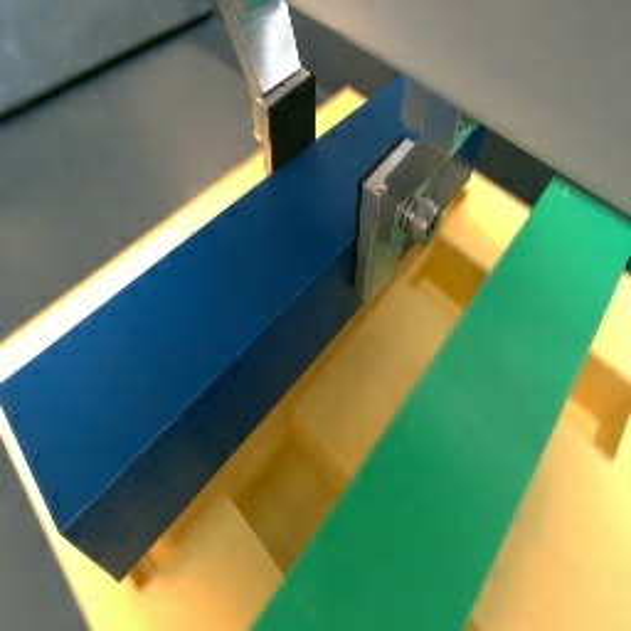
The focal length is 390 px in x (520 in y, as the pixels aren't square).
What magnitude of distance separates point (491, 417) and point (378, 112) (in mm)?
101

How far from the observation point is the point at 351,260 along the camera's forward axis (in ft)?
0.416

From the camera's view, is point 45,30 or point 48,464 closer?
point 48,464

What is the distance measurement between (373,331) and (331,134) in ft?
0.205

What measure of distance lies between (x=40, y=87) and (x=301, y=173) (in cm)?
31.0

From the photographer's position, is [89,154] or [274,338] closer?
[274,338]

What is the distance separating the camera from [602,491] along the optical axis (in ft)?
0.436

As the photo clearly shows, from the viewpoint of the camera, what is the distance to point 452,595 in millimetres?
93

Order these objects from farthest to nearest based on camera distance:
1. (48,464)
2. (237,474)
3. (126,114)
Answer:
(126,114) → (237,474) → (48,464)

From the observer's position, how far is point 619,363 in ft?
0.523

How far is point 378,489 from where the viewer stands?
4.14 inches

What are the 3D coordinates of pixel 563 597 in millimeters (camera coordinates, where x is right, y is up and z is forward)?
(78, -65, 117)

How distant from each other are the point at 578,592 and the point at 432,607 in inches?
2.38

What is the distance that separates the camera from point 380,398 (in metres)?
0.148

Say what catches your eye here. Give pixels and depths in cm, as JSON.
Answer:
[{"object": "green bar", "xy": [469, 444], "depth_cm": 11.2}]

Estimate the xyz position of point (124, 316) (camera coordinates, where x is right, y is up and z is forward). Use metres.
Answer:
(-0.050, 0.000, 0.105)

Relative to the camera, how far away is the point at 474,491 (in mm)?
105

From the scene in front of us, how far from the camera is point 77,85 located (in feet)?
1.120
